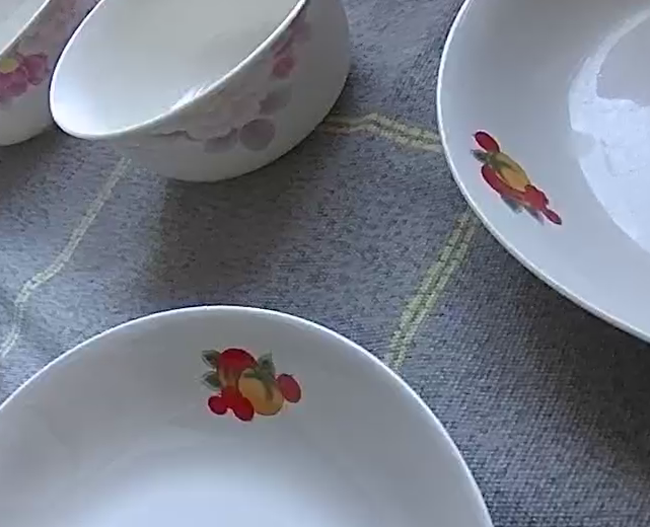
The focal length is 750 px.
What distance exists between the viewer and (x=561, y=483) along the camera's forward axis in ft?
0.526

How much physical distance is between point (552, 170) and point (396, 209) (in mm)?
50

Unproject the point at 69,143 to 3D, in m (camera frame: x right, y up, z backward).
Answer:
(-0.116, 0.059, -0.333)

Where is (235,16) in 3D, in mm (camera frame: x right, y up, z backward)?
(-32, 98, -285)

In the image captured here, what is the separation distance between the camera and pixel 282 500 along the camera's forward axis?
16.3cm

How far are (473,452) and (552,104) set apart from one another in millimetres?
105

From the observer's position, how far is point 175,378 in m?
0.178

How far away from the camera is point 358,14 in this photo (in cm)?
28.8

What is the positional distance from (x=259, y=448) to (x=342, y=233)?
0.083 m

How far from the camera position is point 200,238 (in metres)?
0.258

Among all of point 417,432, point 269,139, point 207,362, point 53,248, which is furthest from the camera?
point 53,248

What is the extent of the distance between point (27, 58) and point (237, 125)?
5.27 inches

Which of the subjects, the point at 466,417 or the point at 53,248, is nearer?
the point at 466,417

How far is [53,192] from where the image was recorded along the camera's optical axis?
31.8cm

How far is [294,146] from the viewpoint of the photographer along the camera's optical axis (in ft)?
0.822

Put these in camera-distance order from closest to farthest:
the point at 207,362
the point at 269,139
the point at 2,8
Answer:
the point at 207,362 → the point at 269,139 → the point at 2,8

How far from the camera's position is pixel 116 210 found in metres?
0.290

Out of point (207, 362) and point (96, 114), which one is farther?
point (96, 114)

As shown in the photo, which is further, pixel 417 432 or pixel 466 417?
pixel 466 417

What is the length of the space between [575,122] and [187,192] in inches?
5.56

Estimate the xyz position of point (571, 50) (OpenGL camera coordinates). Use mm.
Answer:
(77, 68, -220)

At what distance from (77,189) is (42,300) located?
0.060 meters

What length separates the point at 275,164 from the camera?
26.2 cm
